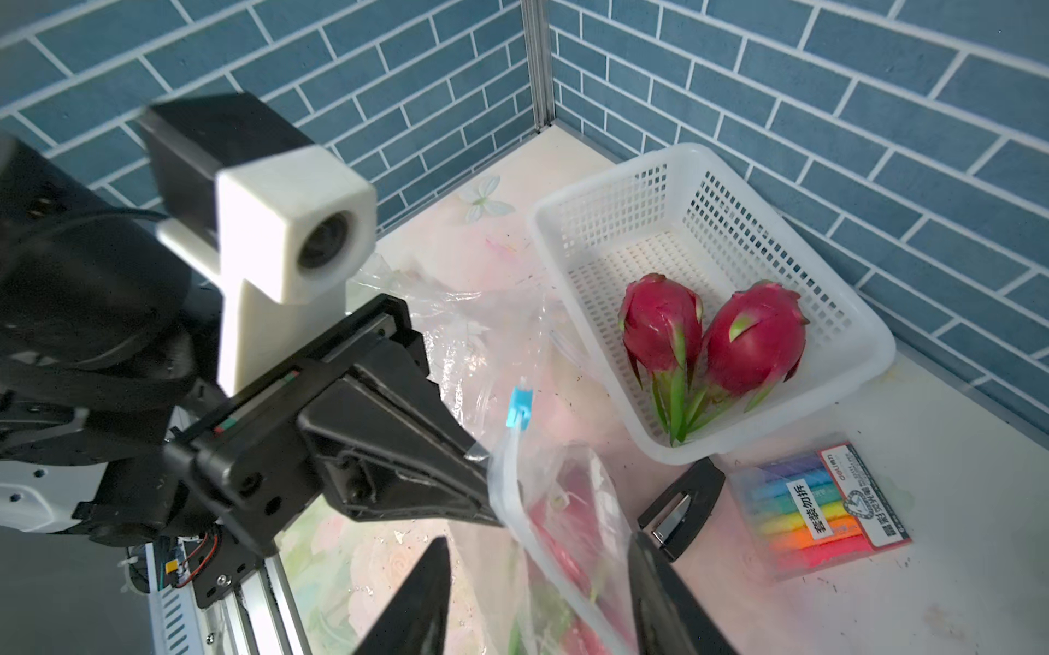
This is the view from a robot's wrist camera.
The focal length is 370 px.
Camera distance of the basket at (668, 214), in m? 0.560 m
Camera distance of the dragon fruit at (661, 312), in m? 0.401 m
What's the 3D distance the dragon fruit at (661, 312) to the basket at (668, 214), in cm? 22.9 cm
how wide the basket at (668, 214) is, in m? 0.266 m
